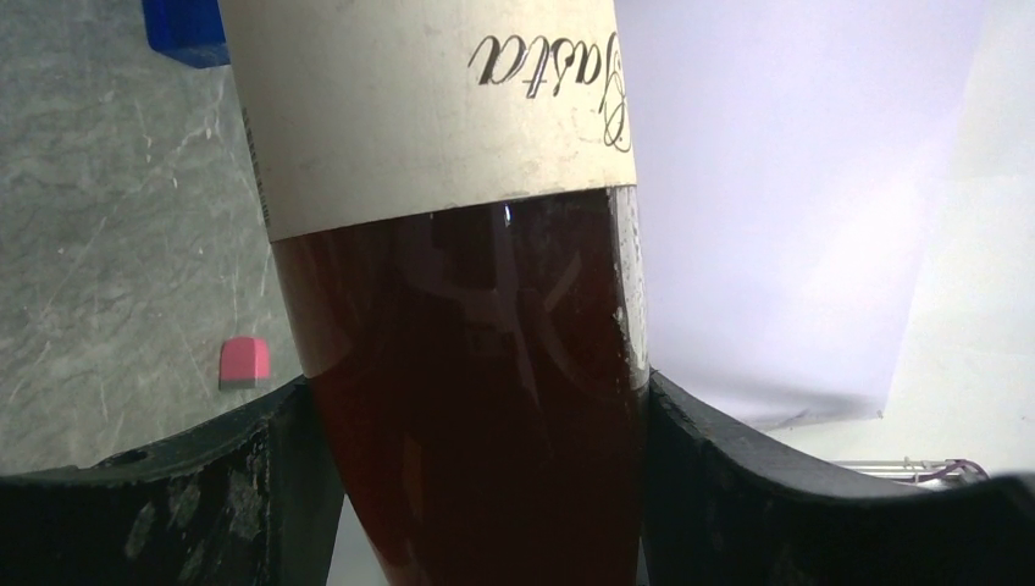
Input: If the camera were level and pointing due south, would the small red block seen at 245,350 be toward the west or east? Return JSON.
Output: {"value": "east"}
Input: Where should a robot be, right or left of the small red block seen at 245,350, to push it away from the side edge of the picture it's nearest? Return JSON.
Output: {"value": "left"}
